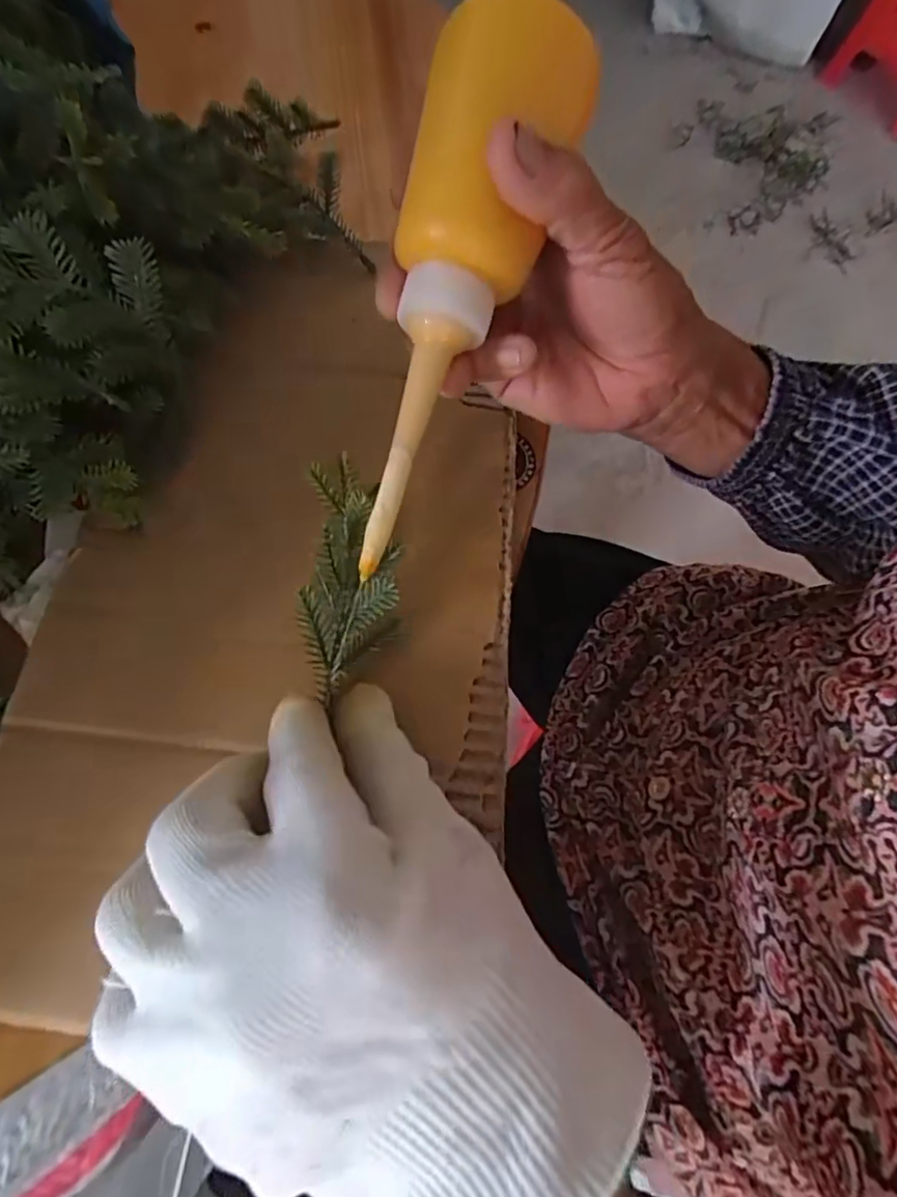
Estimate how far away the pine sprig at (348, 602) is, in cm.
20.8
